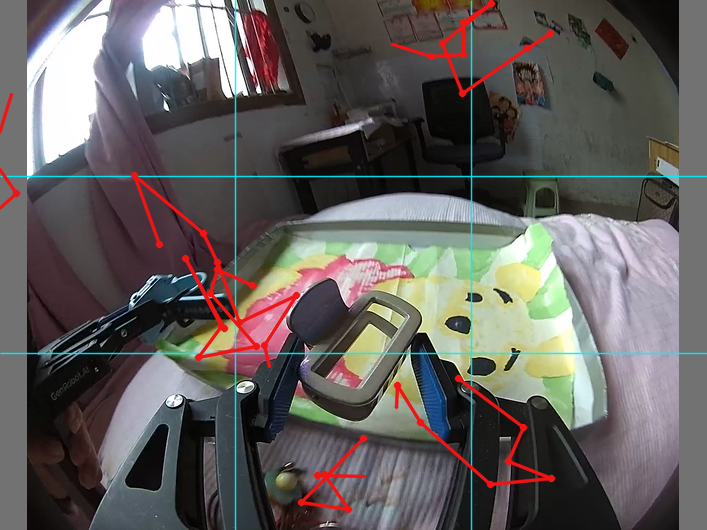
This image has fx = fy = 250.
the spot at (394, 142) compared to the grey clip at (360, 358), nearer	The grey clip at (360, 358)
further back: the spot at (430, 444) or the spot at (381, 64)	The spot at (381, 64)
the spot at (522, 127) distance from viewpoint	133 cm
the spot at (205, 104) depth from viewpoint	62 cm
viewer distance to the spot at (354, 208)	49 cm
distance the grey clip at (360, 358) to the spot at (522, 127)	208 cm
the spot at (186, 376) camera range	19 cm
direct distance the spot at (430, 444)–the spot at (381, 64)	216 cm
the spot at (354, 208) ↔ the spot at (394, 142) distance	105 cm
